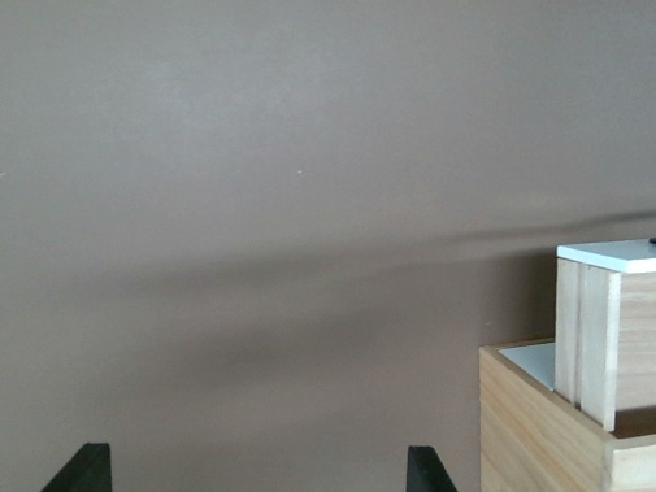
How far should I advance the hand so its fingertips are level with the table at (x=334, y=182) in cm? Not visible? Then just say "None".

None

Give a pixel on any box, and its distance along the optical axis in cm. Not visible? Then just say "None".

(x=535, y=429), 44.1 cm

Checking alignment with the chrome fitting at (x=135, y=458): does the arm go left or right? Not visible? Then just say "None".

None

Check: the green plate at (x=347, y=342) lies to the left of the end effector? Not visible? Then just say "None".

None

